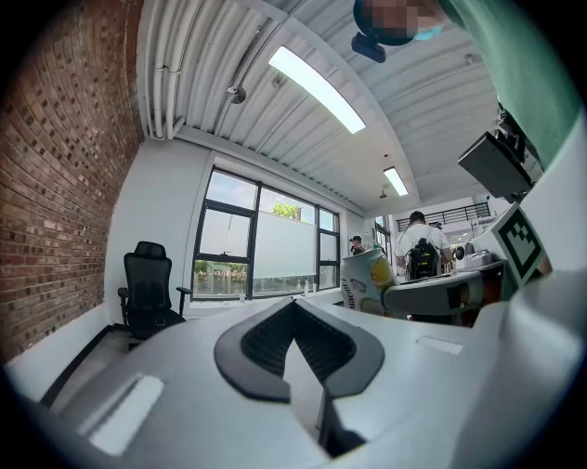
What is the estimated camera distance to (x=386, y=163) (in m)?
2.186

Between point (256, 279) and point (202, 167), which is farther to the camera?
point (256, 279)

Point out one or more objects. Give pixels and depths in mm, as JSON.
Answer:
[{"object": "can", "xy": [369, 282], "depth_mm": 146}]

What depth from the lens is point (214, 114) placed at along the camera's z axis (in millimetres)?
1395

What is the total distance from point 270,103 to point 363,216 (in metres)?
4.280

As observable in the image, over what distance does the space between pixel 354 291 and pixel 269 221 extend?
2.553m

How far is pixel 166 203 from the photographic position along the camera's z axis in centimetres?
136.2

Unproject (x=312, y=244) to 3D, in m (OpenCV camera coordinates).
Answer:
(0.449, 0.242, 3.283)

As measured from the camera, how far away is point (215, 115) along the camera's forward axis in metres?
1.414

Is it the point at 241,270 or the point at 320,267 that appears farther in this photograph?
the point at 320,267

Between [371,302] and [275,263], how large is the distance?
8.289 ft

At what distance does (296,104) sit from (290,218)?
205.3 cm

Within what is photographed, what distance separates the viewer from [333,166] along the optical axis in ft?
8.188

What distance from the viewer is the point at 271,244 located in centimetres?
259.4

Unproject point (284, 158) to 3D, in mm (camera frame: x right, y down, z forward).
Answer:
(-156, -1379, 2339)

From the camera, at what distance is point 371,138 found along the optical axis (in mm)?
1716

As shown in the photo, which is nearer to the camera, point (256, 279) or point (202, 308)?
point (202, 308)

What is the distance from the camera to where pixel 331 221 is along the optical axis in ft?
12.848
